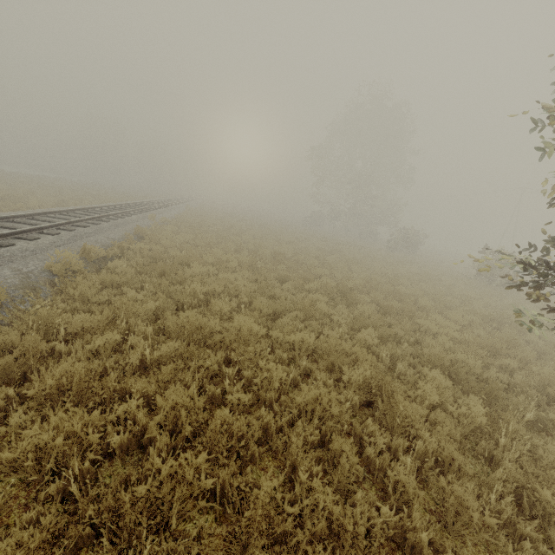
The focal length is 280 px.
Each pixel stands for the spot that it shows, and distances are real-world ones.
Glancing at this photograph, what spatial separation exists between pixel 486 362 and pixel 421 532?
5.28 meters

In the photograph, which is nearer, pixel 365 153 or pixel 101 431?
pixel 101 431

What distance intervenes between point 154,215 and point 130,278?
11.6 metres

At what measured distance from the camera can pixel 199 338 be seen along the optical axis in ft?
18.4

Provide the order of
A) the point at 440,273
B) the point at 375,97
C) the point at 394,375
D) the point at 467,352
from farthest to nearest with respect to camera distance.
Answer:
the point at 375,97 > the point at 440,273 > the point at 467,352 > the point at 394,375

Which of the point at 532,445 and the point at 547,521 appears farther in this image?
the point at 532,445

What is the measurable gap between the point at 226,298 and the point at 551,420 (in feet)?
23.6

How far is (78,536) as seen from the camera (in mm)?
2385

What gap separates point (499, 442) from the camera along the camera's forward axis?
4.31 meters

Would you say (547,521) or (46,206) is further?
(46,206)

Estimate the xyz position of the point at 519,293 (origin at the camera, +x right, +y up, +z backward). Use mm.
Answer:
(15572, -1031, -17828)

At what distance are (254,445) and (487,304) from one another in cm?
1357

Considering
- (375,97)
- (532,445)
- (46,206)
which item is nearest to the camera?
(532,445)

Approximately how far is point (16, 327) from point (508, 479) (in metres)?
7.86

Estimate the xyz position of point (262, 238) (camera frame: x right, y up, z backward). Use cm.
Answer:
(-112, 291, -2045)

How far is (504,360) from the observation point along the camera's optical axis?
23.3 ft

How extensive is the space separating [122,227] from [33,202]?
5517 mm

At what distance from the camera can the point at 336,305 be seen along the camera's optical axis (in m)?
9.57

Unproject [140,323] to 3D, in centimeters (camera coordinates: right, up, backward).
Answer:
(-264, -88, -534)

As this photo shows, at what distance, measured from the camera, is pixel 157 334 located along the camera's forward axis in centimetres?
600

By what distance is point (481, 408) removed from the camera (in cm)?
436

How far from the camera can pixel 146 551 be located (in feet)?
7.20
